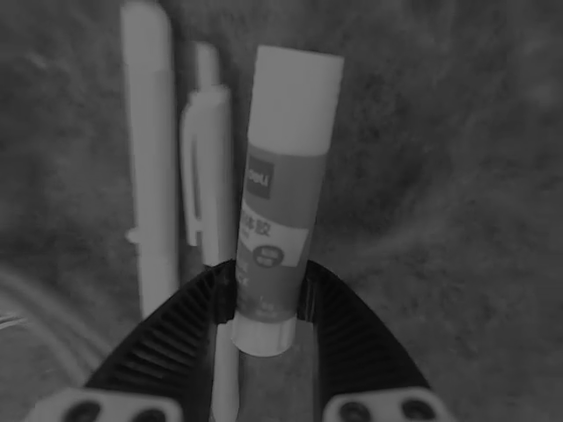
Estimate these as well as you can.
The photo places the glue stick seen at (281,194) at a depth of 10.1cm.
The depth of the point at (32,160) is 13.3cm.
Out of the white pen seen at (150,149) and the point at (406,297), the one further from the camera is the point at (406,297).
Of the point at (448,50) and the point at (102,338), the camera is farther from the point at (102,338).
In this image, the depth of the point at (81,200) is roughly 13.7cm.
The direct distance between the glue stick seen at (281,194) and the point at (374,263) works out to 5.6cm.
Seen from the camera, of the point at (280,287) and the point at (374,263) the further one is the point at (374,263).
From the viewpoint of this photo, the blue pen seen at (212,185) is 12.7cm away.
